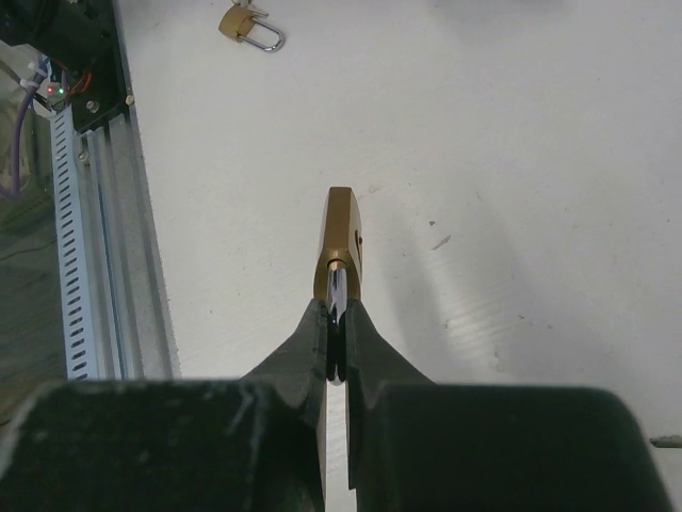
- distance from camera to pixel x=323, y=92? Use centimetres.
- 35.4 centimetres.
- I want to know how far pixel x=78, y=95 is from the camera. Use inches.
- 18.4 inches.
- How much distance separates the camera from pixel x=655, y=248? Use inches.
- 9.6 inches.
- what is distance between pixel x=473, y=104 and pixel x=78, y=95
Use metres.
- 0.435 metres.
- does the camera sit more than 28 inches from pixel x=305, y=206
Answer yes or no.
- No.
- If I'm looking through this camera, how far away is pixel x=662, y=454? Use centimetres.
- 22.0 centimetres.
